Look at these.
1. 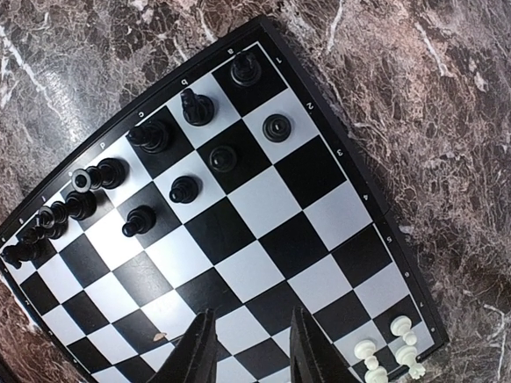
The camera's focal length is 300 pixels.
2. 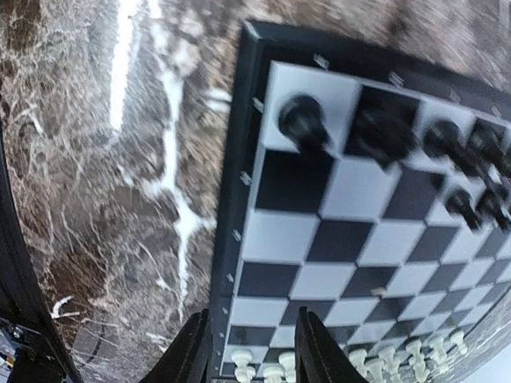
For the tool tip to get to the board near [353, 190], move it 4 cm to the right, 2 cm up and 5 cm forward.
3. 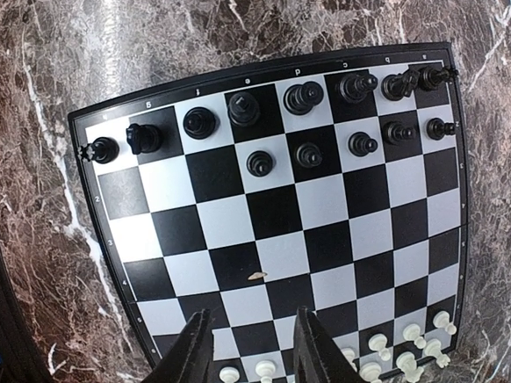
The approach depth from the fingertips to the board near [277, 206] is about 10 cm.
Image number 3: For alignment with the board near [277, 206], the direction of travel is right.
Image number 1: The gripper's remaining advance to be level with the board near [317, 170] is 9 cm.
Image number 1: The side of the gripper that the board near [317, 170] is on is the right.
